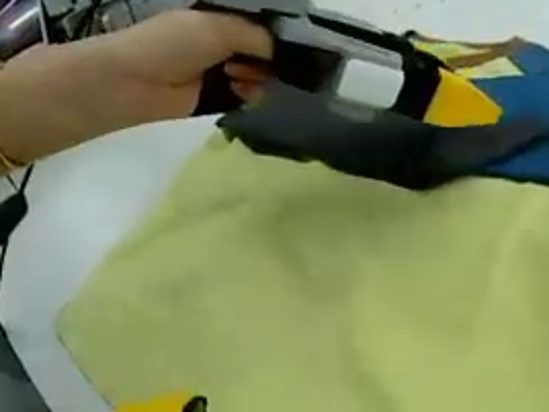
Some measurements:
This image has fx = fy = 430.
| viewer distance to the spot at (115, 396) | 9.9 inches |
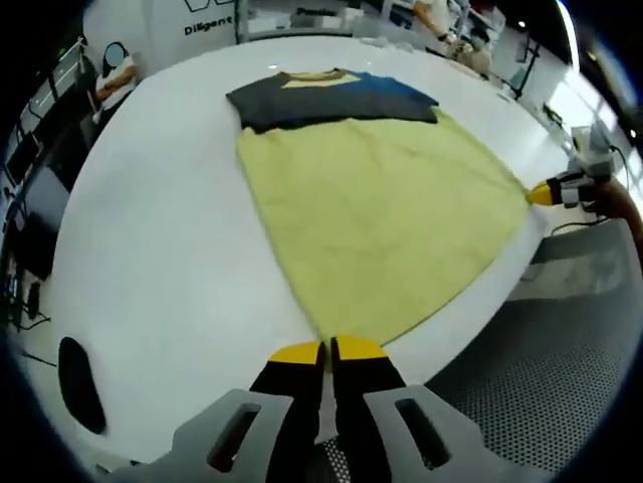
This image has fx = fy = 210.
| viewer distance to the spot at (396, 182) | 7.5 inches |
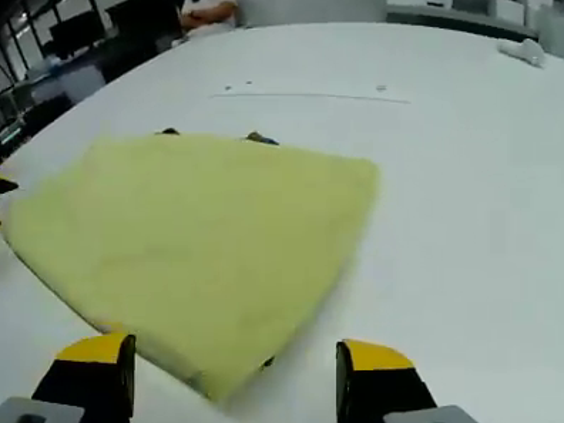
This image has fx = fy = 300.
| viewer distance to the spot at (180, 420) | 4.6 inches |
